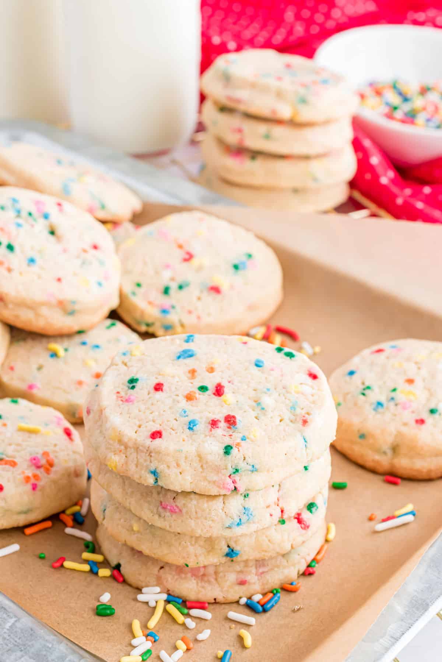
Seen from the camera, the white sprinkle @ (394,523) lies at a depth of 0.31 m.
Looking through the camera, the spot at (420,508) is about 0.31 m away.
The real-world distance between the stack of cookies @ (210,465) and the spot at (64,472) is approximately 0.06 m.
